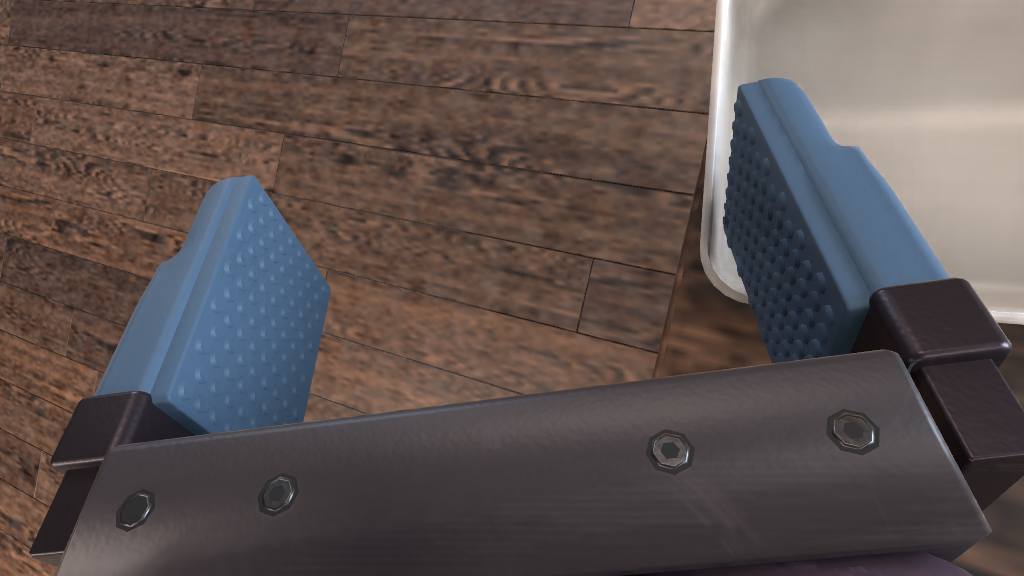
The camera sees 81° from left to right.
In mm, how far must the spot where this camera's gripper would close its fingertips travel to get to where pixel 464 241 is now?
904

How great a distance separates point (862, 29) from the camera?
0.487ft

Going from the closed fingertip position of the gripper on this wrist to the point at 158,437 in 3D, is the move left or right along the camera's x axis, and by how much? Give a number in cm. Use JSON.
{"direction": "left", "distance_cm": 5.1}

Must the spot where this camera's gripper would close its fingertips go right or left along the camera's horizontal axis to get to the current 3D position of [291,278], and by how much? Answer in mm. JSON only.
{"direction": "left", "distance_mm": 46}

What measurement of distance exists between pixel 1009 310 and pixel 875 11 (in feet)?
0.255

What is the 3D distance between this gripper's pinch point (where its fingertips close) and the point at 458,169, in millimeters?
931

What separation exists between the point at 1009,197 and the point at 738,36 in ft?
0.241

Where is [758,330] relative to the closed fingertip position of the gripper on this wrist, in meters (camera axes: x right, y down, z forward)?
(0.068, 0.030, 0.031)

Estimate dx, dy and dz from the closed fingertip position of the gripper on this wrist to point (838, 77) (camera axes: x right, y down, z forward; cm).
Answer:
(8.4, -3.4, 2.1)

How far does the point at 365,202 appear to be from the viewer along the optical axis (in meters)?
1.111

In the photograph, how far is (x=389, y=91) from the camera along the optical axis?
1099 millimetres

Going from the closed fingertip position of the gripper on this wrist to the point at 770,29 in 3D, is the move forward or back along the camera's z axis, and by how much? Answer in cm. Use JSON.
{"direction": "forward", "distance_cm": 2.7}

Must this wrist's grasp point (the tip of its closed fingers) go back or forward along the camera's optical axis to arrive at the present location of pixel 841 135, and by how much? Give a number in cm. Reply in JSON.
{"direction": "forward", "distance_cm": 2.1}

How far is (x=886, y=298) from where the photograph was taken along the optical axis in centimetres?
7.4

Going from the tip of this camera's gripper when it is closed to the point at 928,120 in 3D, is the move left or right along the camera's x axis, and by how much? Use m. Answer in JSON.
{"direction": "right", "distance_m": 0.102}

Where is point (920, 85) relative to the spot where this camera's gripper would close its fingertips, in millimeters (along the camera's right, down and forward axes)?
(100, -30, 14)

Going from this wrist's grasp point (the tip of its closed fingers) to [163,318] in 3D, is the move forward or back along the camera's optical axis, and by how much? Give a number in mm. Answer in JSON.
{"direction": "back", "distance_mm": 32}

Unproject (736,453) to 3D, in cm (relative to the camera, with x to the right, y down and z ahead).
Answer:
(2.3, 1.7, 6.0)

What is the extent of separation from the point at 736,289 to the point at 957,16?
0.085 metres

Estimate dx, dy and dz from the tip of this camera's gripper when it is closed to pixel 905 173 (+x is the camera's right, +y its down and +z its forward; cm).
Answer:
(9.7, -0.9, 1.6)
